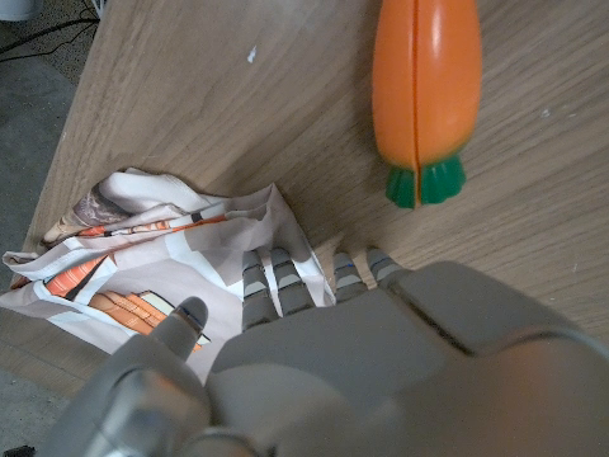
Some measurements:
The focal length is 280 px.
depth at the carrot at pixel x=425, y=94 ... 113 millimetres
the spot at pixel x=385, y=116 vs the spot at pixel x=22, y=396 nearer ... the spot at pixel x=385, y=116
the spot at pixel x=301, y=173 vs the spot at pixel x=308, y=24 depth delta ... 47 millimetres
